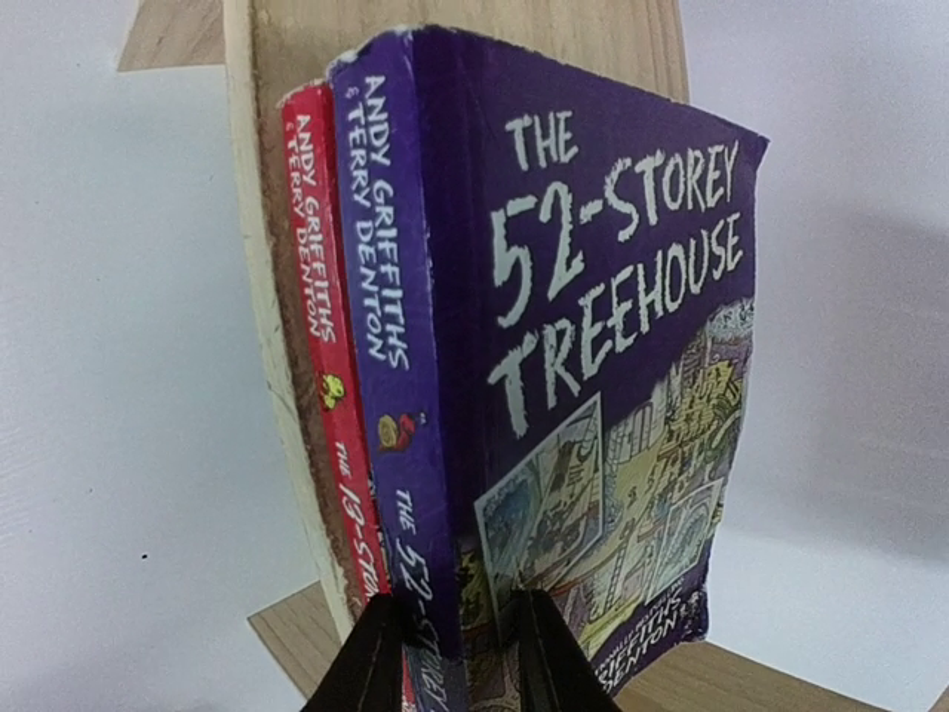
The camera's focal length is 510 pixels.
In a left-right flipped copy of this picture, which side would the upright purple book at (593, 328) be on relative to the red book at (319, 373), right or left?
left
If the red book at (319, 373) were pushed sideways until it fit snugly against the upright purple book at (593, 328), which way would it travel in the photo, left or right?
right
